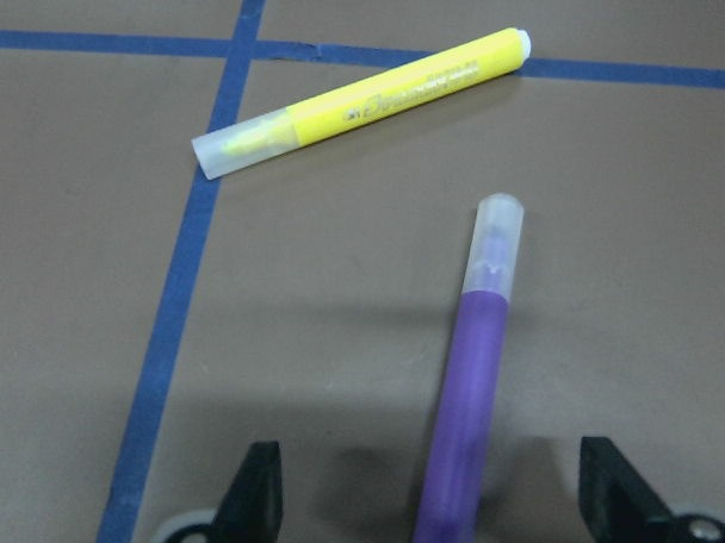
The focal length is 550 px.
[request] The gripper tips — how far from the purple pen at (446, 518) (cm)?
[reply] Approximately 1.7 cm.
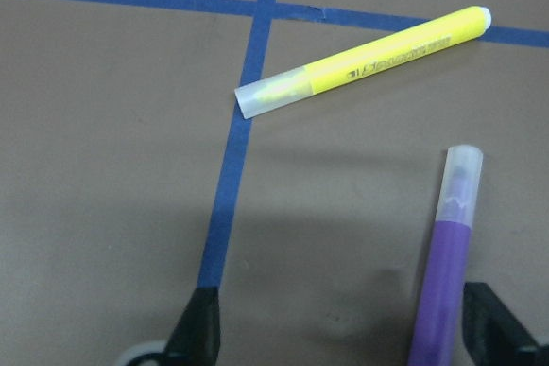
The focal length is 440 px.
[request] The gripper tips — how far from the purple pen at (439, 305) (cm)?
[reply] Approximately 4.5 cm.
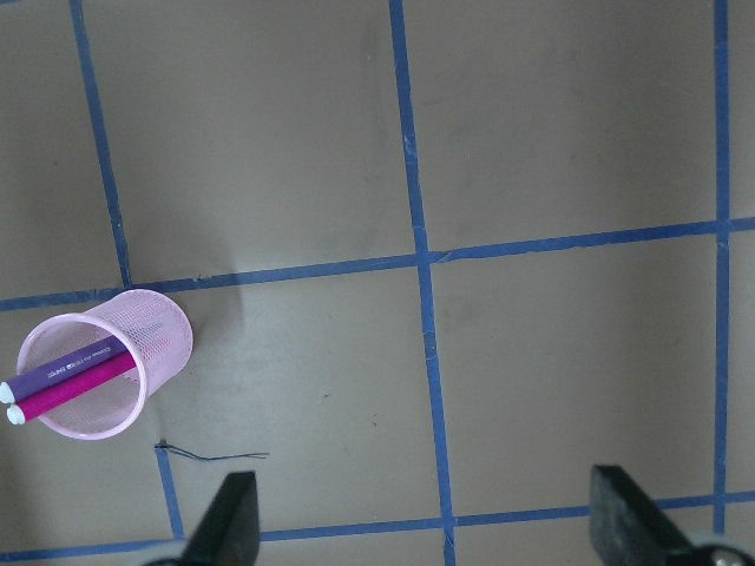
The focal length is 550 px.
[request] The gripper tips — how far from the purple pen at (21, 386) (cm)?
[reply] Approximately 31.6 cm.
